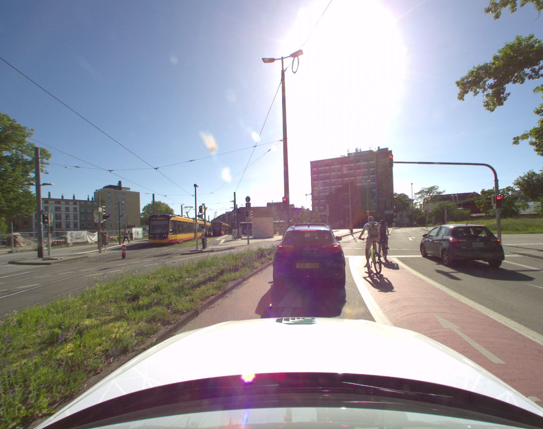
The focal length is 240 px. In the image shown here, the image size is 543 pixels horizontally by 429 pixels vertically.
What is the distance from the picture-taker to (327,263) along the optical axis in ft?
17.9

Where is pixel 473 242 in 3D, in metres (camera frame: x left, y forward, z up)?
(-6.82, 7.56, -0.93)

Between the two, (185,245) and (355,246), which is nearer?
(355,246)

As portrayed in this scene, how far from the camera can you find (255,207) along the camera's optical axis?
71432 mm

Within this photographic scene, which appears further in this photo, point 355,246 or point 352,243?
point 352,243

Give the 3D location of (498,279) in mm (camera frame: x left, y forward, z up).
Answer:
(-6098, 5889, -1714)

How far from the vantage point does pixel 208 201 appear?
20.9 m

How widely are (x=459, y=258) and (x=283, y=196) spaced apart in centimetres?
956

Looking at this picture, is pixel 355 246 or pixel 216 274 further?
pixel 355 246

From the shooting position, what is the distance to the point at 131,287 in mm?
5286

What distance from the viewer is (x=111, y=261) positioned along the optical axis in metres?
14.5

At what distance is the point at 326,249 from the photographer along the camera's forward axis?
18.2 ft

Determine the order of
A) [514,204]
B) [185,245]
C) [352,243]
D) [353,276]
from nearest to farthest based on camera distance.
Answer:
1. [353,276]
2. [352,243]
3. [185,245]
4. [514,204]

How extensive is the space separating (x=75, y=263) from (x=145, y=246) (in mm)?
13266

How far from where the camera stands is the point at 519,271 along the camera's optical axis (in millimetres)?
6721

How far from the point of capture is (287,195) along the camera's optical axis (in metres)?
15.1

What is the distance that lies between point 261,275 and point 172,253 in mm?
12087

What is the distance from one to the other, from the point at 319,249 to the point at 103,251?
22.2m

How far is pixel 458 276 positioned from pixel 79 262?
59.0 ft

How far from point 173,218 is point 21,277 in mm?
17992

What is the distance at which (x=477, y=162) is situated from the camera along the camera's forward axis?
47.8 feet

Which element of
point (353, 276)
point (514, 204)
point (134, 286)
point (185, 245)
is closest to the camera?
point (134, 286)

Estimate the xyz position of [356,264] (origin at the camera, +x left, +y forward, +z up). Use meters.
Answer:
(-3.30, 9.03, -1.89)
